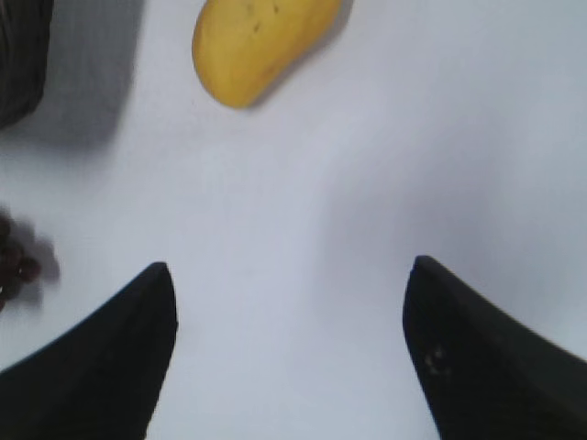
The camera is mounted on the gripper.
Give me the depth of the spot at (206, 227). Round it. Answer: About 0.31 m.
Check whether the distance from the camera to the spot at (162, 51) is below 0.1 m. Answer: No.
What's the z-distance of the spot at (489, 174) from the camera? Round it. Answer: About 0.30 m.
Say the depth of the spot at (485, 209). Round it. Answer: About 0.30 m.
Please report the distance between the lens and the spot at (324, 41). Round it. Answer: About 0.28 m.
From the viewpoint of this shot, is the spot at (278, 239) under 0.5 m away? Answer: Yes.
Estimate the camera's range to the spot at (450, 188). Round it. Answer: About 0.30 m.
